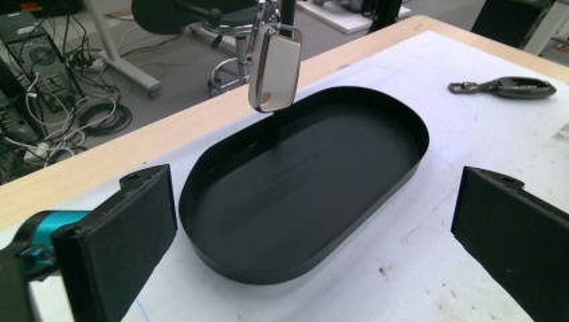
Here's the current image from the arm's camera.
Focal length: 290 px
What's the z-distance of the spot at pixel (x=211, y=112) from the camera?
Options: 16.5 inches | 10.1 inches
16.5 inches
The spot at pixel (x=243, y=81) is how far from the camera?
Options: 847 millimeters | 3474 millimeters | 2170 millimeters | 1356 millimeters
1356 millimeters
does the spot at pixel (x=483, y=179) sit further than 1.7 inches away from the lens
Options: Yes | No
Yes
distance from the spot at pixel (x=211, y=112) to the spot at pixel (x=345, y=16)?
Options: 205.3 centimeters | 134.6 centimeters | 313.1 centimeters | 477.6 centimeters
205.3 centimeters
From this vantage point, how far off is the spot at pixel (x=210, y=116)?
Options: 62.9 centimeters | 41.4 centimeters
41.4 centimeters
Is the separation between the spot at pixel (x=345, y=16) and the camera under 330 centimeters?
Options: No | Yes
Yes
